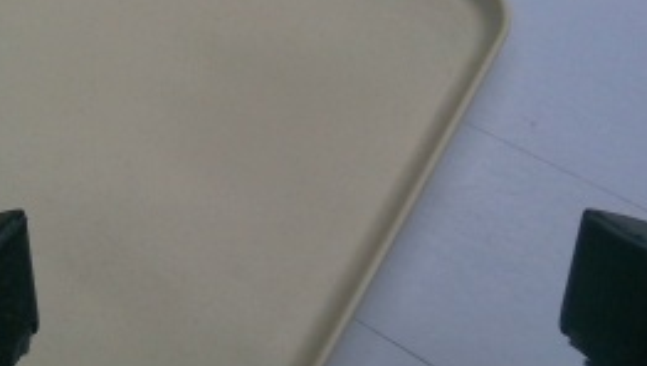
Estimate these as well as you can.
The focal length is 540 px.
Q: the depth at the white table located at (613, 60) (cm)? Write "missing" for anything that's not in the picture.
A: 23.6
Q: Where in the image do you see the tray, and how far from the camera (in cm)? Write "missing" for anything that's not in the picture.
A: (95, 122), 20.4 centimeters
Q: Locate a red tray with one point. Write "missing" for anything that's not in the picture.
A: missing
